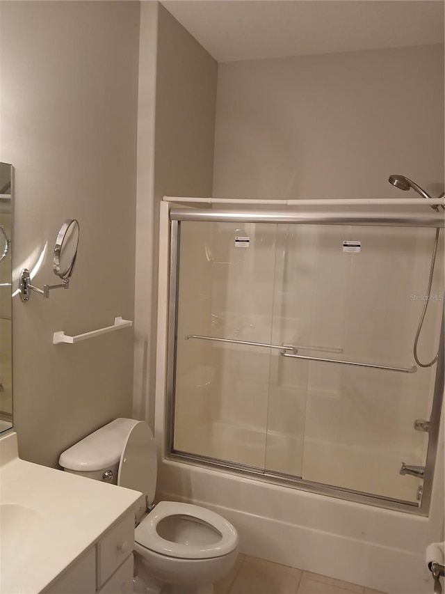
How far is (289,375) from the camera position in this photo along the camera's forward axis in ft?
8.82

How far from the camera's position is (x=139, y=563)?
1.93 m

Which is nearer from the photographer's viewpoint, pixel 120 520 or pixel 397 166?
pixel 120 520

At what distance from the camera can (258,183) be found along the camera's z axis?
289 centimetres

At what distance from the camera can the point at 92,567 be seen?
50.3 inches

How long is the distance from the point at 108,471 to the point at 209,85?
2214mm

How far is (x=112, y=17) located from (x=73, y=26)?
1.00 feet

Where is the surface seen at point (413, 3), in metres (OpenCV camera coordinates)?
(0.85, -1.31, 2.09)

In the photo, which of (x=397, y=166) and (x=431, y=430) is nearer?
(x=431, y=430)

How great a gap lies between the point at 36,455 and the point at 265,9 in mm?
2189

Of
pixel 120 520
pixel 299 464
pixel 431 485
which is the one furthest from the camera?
pixel 299 464

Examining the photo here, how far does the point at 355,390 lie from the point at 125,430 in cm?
136

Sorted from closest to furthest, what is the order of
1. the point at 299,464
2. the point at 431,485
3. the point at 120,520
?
1. the point at 120,520
2. the point at 431,485
3. the point at 299,464

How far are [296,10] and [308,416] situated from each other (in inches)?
83.5

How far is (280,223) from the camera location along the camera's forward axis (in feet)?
7.93

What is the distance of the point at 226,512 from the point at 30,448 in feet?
3.77

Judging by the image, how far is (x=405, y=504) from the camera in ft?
7.18

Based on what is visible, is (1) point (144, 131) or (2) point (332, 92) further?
(2) point (332, 92)

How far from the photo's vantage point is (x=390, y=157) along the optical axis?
2.64 meters

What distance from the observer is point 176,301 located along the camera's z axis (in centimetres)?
249

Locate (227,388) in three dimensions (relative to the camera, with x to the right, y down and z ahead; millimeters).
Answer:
(32, 561, 2891)

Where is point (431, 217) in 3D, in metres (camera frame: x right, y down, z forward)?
(0.91, -0.35, 2.05)

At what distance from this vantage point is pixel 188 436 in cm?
266
